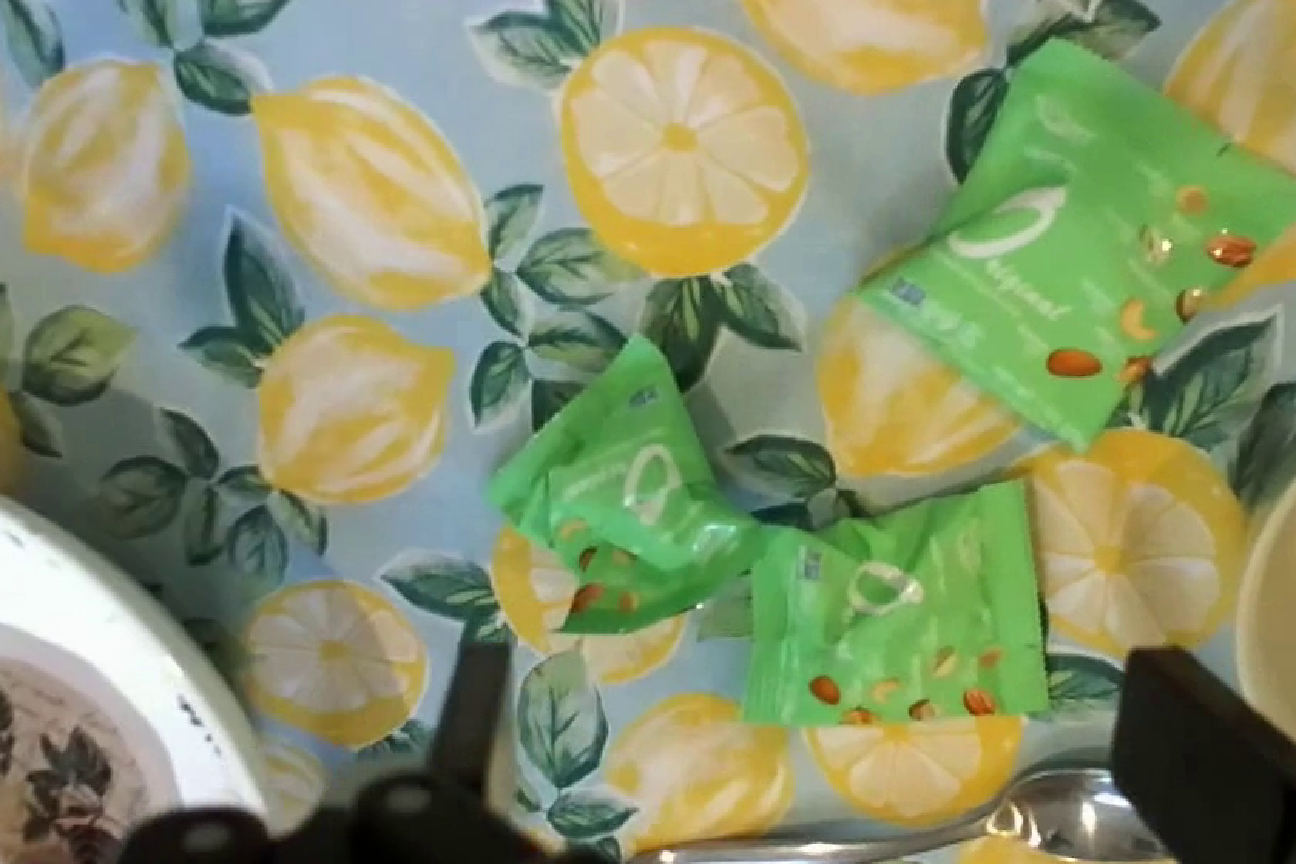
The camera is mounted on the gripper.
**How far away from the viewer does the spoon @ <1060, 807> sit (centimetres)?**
39.4 cm

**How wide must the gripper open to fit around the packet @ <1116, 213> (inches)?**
2.9 in

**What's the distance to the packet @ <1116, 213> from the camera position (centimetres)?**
31.4 cm

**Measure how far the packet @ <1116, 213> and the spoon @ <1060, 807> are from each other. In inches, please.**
7.9 in

